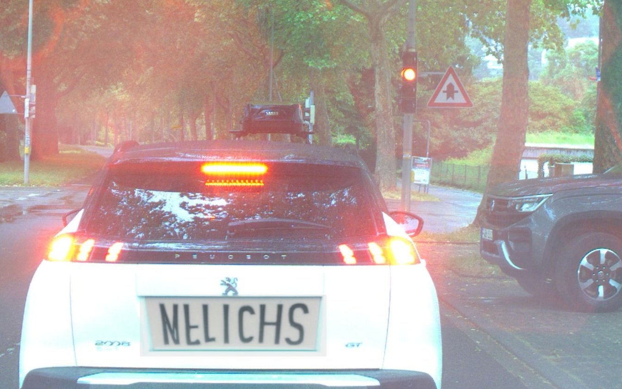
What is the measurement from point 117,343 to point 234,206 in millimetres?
696

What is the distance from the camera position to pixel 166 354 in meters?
6.17

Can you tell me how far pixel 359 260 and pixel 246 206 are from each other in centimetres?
49

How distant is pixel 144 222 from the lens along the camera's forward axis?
6151 mm

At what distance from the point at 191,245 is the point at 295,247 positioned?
41cm

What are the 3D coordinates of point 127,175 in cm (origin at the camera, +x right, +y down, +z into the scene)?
(-73, -7, 633)

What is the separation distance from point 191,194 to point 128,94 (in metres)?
0.46

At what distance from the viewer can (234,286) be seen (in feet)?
20.0

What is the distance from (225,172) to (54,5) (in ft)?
167

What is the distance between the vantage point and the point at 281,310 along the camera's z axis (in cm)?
617

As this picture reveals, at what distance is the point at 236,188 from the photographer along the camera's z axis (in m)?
6.20

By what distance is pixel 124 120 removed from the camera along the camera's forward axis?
249 inches

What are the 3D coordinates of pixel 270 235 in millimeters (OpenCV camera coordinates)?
(-157, 158, 6211)

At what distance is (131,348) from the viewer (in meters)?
6.19

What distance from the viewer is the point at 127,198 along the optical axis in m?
6.28

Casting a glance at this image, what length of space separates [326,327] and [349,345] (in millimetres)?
112

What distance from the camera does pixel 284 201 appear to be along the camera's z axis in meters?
6.28

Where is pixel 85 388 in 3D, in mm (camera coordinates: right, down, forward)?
(-880, 749, 6213)
